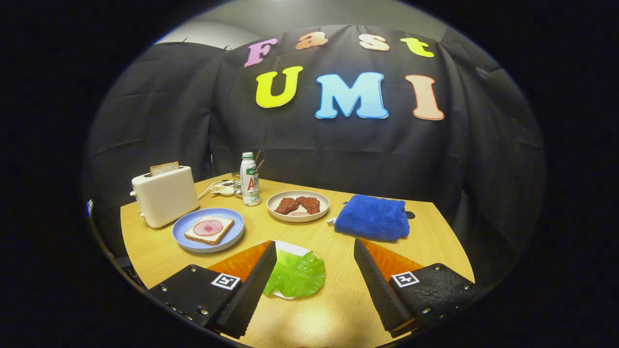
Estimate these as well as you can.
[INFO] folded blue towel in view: Yes.
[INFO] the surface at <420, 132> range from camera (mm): 554
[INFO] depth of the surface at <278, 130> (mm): 775
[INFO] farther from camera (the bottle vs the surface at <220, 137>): surface at <220, 137>
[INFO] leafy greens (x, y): <296, 275>
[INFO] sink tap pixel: Sink tap not found.
